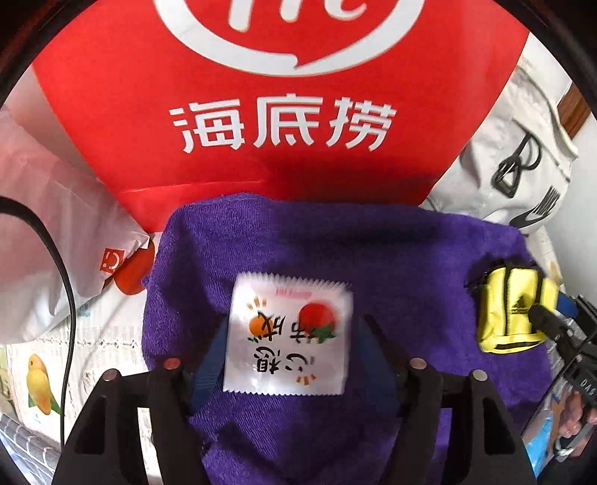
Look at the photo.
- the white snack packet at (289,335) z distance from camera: 5 inches
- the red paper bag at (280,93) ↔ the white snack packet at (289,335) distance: 4 inches
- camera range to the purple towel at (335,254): 6 inches
